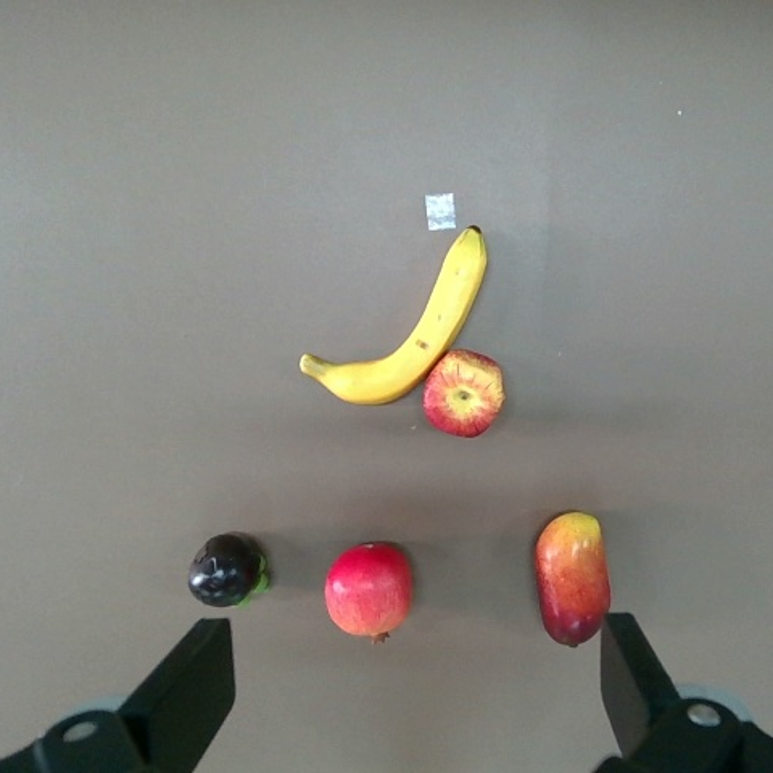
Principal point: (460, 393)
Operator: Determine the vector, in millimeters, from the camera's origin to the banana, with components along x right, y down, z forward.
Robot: (-71, -9, 526)
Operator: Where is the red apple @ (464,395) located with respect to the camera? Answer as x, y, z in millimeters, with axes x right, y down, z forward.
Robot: (3, 1, 498)
